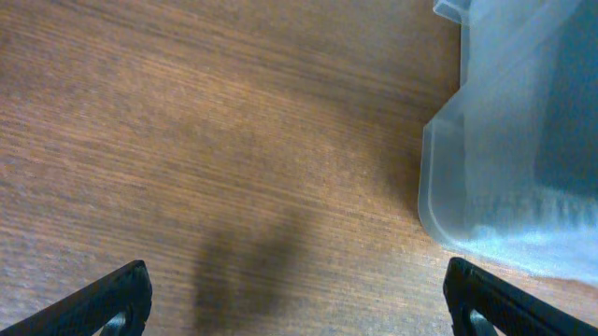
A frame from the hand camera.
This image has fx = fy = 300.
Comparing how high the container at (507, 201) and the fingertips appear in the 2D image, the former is higher.
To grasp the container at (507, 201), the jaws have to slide right.
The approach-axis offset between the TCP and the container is 2.5 cm.
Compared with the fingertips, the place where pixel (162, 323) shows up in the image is lower.
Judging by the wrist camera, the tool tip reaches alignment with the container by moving up.
